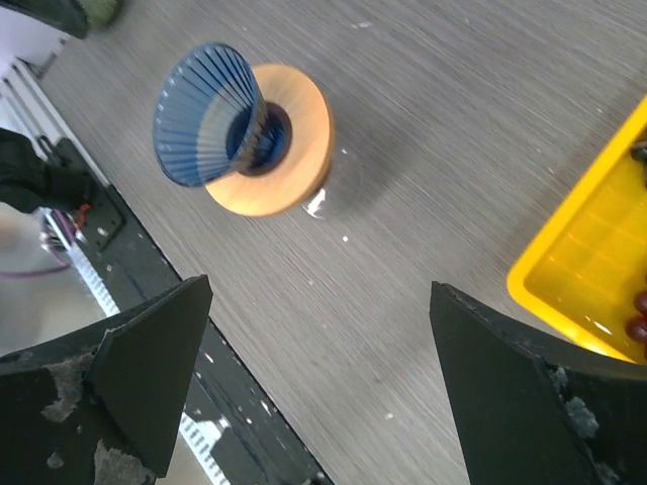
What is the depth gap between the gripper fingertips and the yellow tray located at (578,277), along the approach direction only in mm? 115
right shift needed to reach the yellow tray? Yep.
